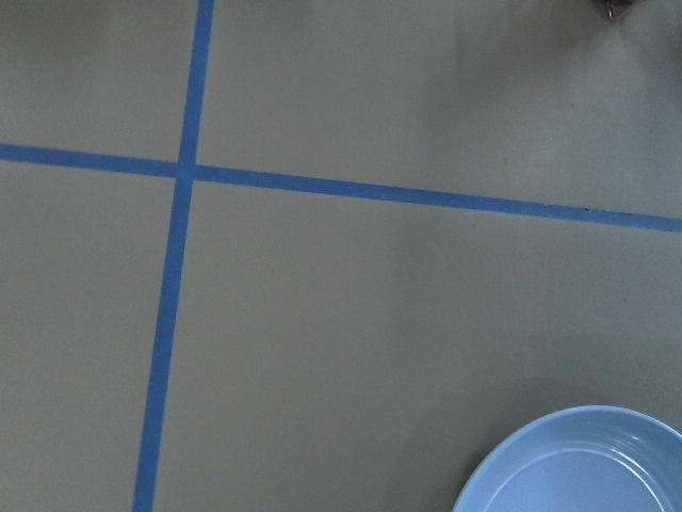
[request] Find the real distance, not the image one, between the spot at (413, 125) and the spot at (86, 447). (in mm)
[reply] 267 mm.
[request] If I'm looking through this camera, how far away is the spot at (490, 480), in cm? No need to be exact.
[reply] 28 cm.
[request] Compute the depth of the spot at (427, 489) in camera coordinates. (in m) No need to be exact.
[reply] 0.28 m.
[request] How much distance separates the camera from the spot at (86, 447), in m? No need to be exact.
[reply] 0.26 m.
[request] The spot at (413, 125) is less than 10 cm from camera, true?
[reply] No.
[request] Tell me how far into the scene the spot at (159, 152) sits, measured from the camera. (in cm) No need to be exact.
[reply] 29 cm.
